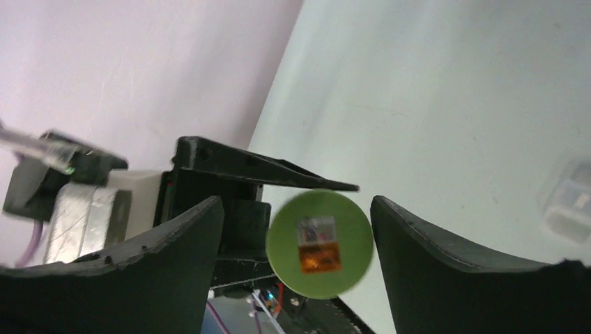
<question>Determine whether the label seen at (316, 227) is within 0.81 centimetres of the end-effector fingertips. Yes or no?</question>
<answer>No</answer>
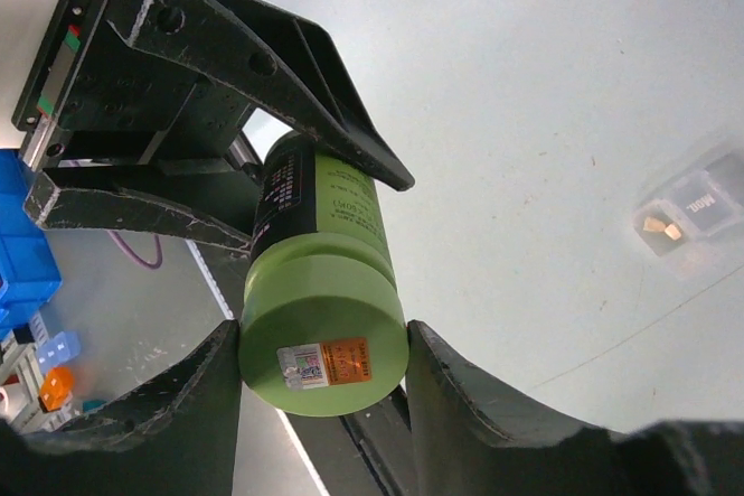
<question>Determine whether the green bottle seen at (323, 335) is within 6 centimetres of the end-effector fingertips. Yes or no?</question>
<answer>Yes</answer>
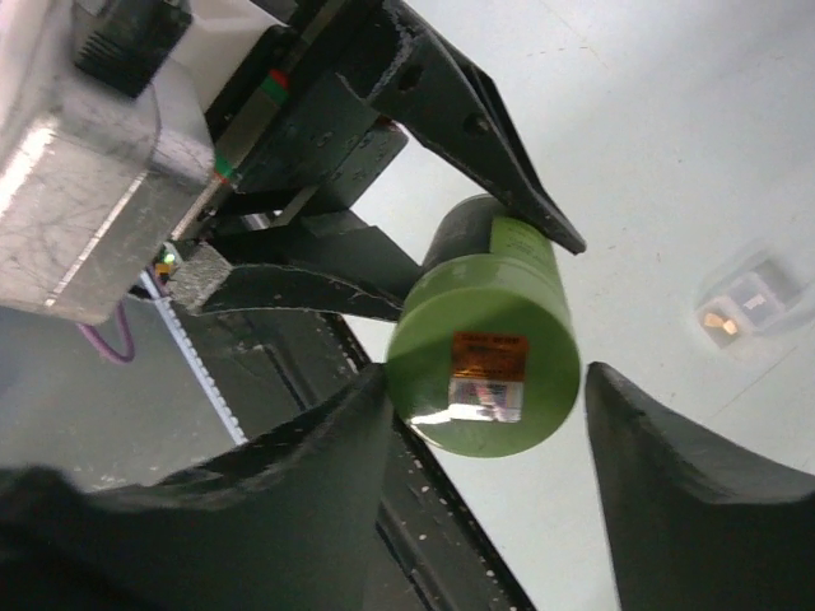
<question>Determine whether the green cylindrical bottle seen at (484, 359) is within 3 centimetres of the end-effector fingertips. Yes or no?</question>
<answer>Yes</answer>
